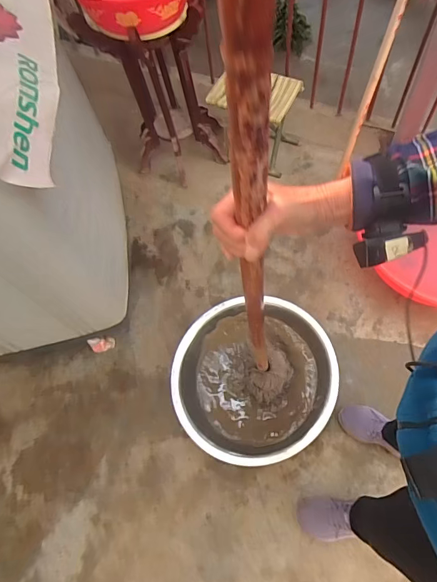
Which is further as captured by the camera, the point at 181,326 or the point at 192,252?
the point at 192,252

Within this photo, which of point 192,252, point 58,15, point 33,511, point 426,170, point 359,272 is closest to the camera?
point 426,170

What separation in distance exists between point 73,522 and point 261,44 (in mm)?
1276

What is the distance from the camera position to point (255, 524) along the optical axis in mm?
1075

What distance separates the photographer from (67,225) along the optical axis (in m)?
0.968

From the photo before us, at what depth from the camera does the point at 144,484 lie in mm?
1156

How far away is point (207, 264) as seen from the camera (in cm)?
145.9

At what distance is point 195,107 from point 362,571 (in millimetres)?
1561

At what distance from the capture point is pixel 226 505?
3.613 feet

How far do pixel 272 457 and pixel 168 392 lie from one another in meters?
0.401

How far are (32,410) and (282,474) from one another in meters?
0.776

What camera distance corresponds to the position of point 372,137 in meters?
1.516

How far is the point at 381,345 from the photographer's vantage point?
121.4cm

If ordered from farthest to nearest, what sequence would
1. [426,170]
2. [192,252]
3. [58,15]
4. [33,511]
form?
[192,252] → [33,511] → [58,15] → [426,170]

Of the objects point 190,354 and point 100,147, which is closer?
point 190,354

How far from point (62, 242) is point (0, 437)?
685 mm

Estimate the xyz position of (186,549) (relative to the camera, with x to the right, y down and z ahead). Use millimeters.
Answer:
(-70, 674, 1075)

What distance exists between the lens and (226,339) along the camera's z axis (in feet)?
4.084

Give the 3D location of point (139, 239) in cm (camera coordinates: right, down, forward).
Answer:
(-28.8, -20.6, 152.0)

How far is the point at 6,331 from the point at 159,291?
19.03 inches

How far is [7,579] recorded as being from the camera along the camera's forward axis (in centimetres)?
111.6

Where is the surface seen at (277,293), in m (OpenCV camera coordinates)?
(0.224, 0.004, 1.350)

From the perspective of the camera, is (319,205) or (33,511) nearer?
(319,205)
